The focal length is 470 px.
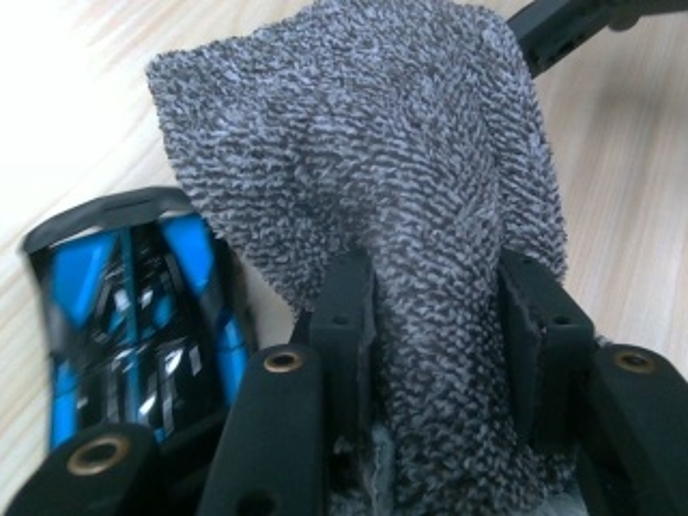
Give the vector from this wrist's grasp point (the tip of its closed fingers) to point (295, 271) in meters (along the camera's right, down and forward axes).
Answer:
(-0.030, -0.004, -0.014)

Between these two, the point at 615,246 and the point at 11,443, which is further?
the point at 615,246

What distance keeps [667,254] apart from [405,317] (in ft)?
0.607

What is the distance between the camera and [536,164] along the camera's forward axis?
95 mm

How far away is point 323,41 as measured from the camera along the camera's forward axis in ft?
0.324

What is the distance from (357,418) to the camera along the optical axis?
72mm

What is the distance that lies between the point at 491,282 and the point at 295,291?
0.040 metres

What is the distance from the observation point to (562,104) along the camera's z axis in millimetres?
243

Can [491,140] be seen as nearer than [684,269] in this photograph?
Yes

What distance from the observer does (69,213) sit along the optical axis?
17.5 cm

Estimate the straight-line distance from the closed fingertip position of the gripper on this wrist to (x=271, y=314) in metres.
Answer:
0.095

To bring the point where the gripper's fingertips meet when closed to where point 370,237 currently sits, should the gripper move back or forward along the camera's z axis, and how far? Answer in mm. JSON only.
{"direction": "back", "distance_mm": 21}

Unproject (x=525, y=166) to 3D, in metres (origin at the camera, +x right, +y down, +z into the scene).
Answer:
(0.038, -0.019, 0.095)

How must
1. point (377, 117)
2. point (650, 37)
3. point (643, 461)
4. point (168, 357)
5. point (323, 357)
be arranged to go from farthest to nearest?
point (650, 37), point (168, 357), point (377, 117), point (323, 357), point (643, 461)

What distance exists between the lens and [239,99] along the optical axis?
0.095 metres

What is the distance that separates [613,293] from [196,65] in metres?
0.186

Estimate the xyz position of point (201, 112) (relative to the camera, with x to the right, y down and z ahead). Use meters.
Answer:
(-0.028, -0.029, 0.095)

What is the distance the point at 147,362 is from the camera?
15.2 cm

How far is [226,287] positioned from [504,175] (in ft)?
0.358

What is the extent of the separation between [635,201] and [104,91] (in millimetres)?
270

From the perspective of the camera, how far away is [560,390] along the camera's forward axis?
0.071 m

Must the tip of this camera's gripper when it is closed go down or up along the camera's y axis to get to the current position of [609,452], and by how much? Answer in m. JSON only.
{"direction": "down", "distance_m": 0.020}

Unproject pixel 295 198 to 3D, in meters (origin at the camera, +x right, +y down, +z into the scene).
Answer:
(-0.009, -0.012, 0.094)

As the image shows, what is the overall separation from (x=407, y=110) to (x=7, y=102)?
0.233 m

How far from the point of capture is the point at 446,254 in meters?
0.085

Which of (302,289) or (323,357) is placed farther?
(302,289)

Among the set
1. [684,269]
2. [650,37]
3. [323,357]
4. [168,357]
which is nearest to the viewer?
[323,357]
